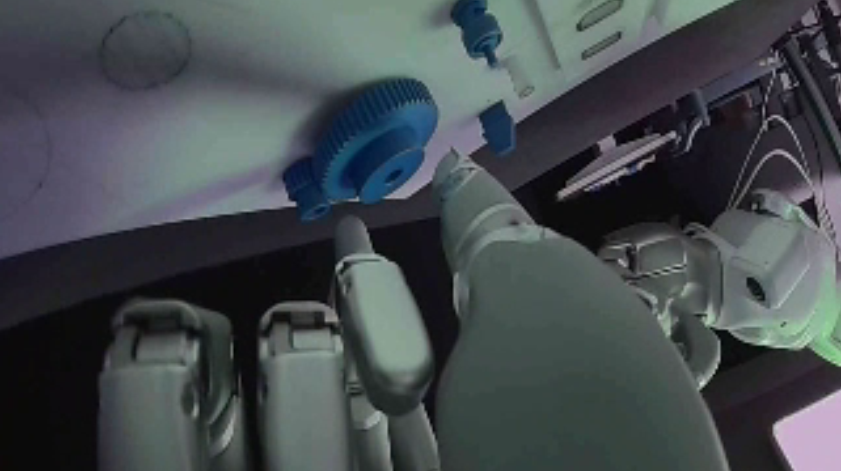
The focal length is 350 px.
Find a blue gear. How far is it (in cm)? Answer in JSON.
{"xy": [378, 142], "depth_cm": 13.7}
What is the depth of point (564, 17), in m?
0.126
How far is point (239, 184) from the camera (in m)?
0.141
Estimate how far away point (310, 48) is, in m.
0.094
